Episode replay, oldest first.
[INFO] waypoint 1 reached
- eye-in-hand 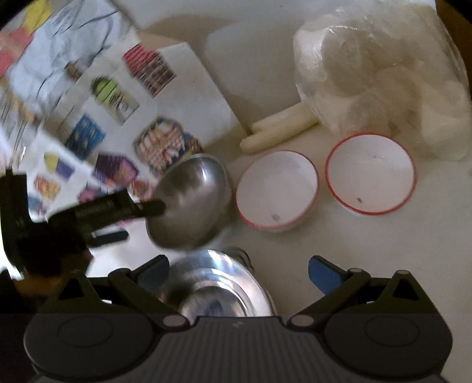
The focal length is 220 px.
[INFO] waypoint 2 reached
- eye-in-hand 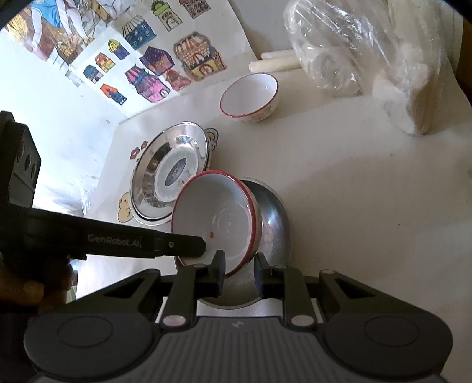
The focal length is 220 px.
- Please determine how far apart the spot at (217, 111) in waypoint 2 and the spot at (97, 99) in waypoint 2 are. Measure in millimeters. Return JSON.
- {"answer_mm": 349}
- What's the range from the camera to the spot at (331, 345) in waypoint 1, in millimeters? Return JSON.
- {"answer_mm": 43}
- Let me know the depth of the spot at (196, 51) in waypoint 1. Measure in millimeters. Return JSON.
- {"answer_mm": 186}
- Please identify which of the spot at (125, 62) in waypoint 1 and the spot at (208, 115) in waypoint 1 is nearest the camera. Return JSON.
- {"answer": "spot at (125, 62) in waypoint 1"}
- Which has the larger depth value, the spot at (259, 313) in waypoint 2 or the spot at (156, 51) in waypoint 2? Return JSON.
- {"answer": "spot at (156, 51) in waypoint 2"}
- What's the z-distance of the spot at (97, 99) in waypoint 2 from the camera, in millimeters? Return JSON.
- {"answer_mm": 422}
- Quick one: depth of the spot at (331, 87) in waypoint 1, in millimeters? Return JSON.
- {"answer_mm": 160}
